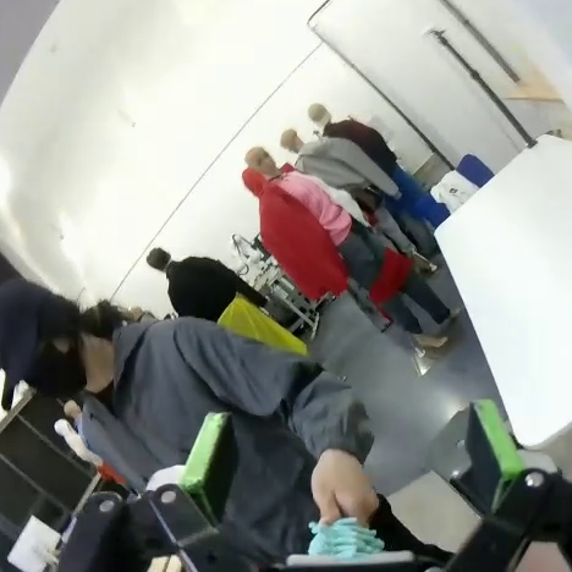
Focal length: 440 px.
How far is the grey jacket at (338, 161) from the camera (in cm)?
316.8
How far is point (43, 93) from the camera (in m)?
3.66
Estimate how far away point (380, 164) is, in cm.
314.5
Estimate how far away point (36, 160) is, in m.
4.12
